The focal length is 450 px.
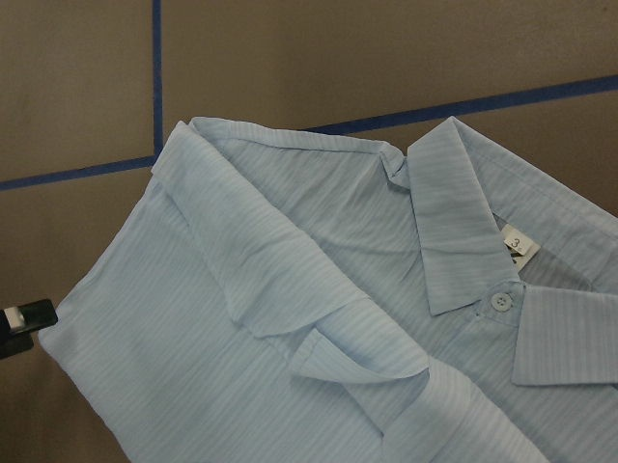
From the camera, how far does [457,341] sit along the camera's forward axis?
301 mm

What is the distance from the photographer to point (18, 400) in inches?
16.86

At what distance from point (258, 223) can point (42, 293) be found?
25.2cm

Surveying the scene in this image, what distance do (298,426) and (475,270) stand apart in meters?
0.171

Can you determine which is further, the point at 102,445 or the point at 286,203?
the point at 102,445

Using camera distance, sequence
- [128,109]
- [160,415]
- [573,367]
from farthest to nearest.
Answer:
[128,109] > [160,415] > [573,367]

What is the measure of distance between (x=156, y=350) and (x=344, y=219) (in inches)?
7.69

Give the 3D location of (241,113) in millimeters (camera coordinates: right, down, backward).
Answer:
(-58, -100, -382)

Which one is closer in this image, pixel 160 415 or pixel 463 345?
pixel 463 345

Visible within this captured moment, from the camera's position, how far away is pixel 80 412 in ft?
1.322

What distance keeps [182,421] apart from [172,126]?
0.832ft

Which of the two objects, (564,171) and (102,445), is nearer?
(564,171)

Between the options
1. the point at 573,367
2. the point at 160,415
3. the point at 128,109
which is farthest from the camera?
the point at 128,109

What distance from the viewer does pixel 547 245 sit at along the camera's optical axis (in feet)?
0.951

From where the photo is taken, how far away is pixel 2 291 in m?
0.453

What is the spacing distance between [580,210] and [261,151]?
23.3 centimetres

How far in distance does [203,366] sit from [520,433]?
0.234 metres

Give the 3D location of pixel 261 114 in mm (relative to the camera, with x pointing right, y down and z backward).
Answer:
(-41, -97, -375)

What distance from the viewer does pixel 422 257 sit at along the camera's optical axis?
0.312 m

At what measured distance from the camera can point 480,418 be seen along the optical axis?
0.270 metres

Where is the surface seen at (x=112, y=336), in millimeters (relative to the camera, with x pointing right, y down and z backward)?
(-175, 94, -395)

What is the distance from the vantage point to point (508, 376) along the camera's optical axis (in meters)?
0.290

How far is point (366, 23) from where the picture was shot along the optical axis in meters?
0.350
